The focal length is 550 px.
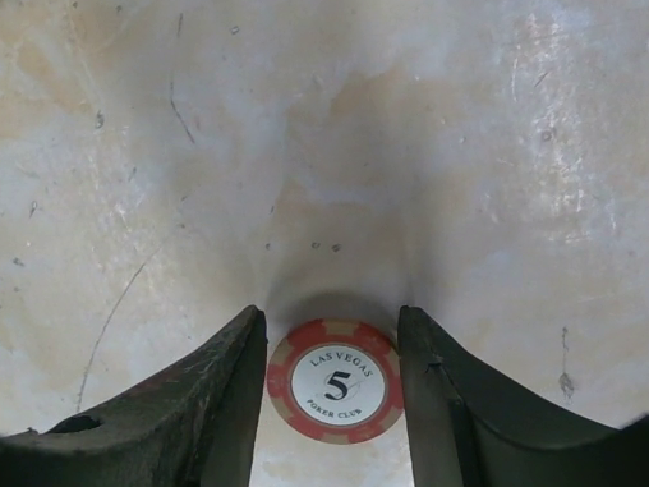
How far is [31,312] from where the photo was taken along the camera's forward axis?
6.55 inches

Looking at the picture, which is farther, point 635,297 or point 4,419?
point 4,419

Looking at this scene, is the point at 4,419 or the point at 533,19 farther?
the point at 4,419

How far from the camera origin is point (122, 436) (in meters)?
0.07

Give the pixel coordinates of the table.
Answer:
(574, 122)

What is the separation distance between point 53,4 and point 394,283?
11.0 centimetres

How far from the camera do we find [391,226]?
0.14 m

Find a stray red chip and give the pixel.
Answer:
(334, 380)

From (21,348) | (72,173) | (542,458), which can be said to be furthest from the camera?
(21,348)

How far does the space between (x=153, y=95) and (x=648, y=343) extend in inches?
5.72

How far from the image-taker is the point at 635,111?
12.6cm

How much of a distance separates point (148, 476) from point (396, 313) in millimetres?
101

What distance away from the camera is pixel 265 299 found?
15.5 centimetres

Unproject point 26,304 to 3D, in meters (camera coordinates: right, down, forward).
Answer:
(-0.087, 0.018, 0.166)

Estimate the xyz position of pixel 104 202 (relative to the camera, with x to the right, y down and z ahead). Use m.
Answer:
(-0.059, -0.011, 0.151)

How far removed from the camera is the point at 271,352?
0.16m

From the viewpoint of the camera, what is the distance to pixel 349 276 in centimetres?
15.0

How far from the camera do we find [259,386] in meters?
0.14
